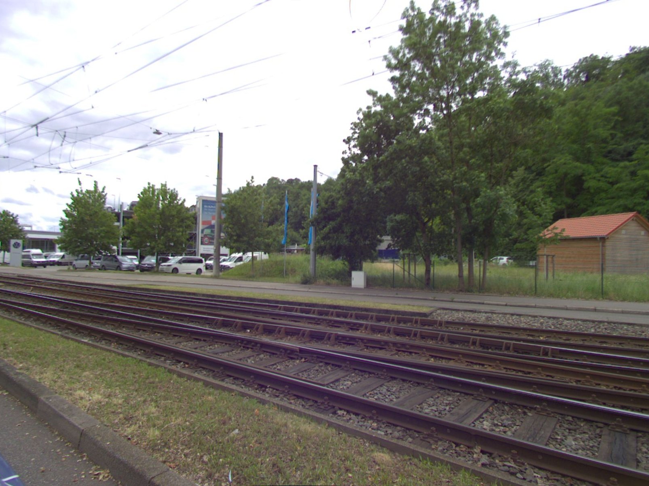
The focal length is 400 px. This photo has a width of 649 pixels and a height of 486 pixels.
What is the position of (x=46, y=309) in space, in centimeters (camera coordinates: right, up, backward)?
(-766, -178, -1069)

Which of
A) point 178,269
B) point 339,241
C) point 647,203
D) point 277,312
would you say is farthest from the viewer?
point 647,203

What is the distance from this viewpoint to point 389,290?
22610mm

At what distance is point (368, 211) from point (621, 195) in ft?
123

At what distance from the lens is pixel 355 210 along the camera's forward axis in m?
22.9

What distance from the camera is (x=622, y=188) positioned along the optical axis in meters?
51.4

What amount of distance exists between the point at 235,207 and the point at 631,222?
28.9 meters

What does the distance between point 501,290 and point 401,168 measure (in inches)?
326

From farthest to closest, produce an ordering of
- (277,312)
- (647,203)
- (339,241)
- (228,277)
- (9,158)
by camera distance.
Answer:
(647,203) > (228,277) > (339,241) > (9,158) > (277,312)

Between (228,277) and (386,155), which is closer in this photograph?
(386,155)

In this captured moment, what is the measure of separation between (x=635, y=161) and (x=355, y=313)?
56.7 m

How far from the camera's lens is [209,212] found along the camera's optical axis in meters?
64.2

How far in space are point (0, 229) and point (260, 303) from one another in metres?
58.9

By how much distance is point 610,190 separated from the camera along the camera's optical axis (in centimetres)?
4726

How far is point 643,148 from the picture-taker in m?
46.4

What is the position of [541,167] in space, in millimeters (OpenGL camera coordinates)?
(27096, 9298, -52727)

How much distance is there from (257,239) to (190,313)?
61.2 feet

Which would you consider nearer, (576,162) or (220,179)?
(220,179)

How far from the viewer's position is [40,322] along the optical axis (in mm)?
9359

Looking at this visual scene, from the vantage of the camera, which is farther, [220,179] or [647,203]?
[647,203]

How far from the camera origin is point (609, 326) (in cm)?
997

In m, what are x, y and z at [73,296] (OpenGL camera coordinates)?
(-10.06, -2.08, -15.60)

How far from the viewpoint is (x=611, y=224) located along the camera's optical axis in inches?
1227
